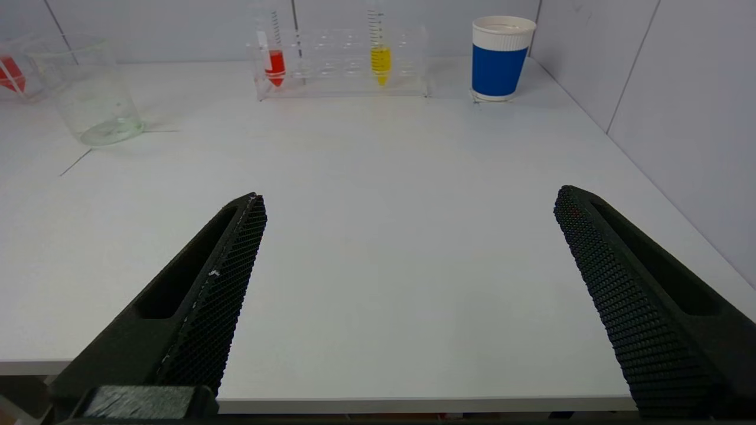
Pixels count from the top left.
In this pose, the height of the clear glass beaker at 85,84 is ten centimetres.
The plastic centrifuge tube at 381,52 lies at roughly fifty centimetres from the camera.
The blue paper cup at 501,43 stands nine centimetres high.
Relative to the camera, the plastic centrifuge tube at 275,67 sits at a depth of fifty-two centimetres.
